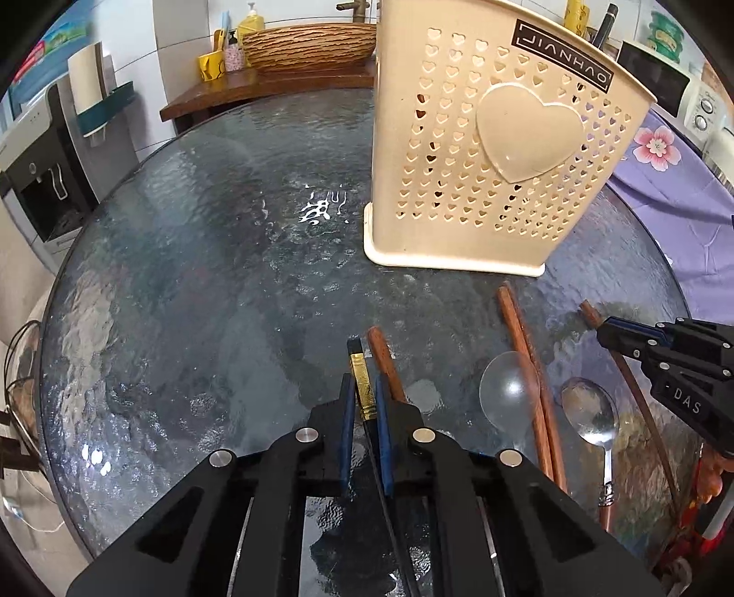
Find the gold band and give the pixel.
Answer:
[363,381]

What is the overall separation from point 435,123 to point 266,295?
127mm

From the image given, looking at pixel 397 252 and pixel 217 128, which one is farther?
pixel 217 128

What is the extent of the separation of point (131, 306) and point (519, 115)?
24.9 centimetres

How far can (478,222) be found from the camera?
14.4 centimetres

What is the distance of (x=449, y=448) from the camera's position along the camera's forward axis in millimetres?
71

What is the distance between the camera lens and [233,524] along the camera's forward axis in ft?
0.165

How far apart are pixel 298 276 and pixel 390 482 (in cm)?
13.0

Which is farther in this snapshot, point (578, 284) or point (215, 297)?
point (578, 284)

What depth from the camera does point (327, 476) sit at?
0.066 metres

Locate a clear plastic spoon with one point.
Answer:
(505,391)

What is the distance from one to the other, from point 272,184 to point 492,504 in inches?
10.06

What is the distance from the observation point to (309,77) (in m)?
0.486

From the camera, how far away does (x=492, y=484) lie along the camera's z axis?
0.198 ft

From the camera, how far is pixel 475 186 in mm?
122

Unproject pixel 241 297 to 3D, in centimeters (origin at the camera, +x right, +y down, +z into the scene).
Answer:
(-7.5, -0.7, 15.6)

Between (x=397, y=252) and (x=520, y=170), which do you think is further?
(x=397, y=252)

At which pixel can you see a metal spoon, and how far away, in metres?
[590,413], 0.123 metres

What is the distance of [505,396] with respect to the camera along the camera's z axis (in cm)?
12.2

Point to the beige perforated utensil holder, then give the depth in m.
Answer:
[496,152], 0.102 m

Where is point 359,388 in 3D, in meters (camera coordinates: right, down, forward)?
(-0.003, 0.035, 0.119)
